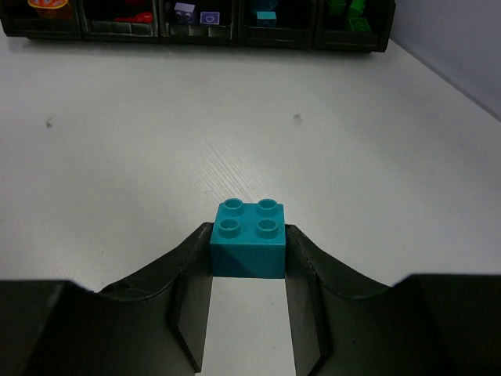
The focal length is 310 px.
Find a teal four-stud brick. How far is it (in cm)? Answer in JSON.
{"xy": [247, 239], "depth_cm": 12.7}
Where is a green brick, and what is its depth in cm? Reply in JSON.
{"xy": [358, 25], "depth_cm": 52.0}
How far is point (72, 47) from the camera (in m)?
0.507
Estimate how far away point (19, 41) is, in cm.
50.9
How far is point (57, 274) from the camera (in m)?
0.341
